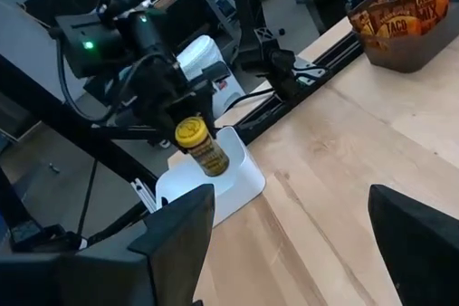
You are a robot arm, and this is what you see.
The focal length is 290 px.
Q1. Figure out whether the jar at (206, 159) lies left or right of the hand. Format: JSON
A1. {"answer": "left"}

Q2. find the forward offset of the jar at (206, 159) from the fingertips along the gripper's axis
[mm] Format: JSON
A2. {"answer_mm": 318}

